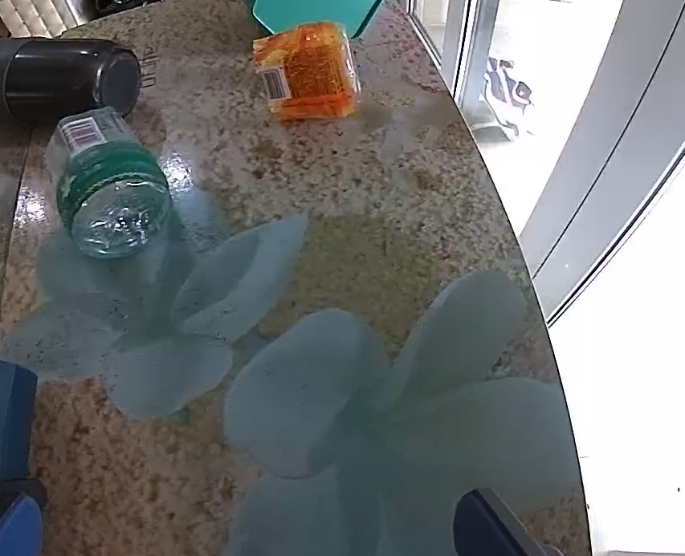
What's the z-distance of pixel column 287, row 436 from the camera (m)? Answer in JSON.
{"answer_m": 0.227}

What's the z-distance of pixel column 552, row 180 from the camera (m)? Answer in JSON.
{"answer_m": 0.772}

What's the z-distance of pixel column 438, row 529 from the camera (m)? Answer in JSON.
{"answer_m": 0.207}

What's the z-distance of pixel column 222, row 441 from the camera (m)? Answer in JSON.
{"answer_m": 0.225}

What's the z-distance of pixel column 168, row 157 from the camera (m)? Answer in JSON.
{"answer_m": 0.312}

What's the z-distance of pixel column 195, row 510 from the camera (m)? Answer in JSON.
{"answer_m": 0.208}

